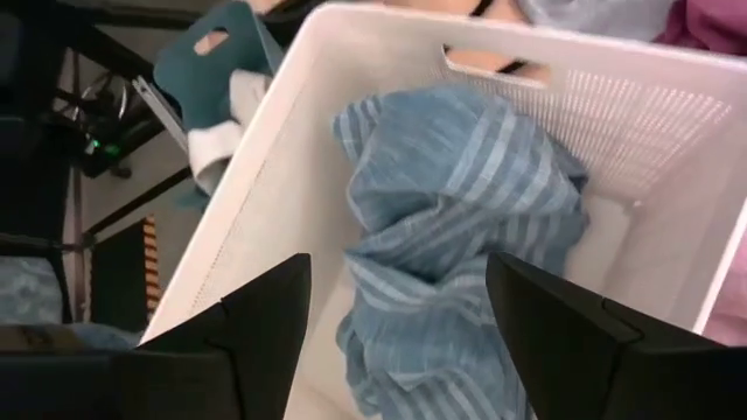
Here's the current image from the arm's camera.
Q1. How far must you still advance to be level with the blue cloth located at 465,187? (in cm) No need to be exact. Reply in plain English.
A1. The forward distance from the fingertips along the approach axis to the blue cloth located at 465,187 is 14 cm.

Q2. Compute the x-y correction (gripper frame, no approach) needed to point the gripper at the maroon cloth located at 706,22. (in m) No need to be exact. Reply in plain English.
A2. The alignment correction needed for the maroon cloth located at 706,22 in the gripper's frame is 0.28 m to the right and 0.09 m up.

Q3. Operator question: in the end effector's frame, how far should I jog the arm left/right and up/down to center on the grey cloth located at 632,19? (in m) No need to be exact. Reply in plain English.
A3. To center the grey cloth located at 632,19 on the tool axis, the gripper moves 0.25 m to the right and 0.10 m up.

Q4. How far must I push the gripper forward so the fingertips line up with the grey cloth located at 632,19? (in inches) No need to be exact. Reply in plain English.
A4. Measured along the approach axis, the fingertips are short of the grey cloth located at 632,19 by 13 in.

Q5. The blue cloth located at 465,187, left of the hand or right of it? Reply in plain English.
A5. The lateral correction needed for the blue cloth located at 465,187 is to the right.

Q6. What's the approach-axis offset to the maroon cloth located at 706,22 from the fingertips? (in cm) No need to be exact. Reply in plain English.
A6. The approach depth from the fingertips to the maroon cloth located at 706,22 is about 27 cm.

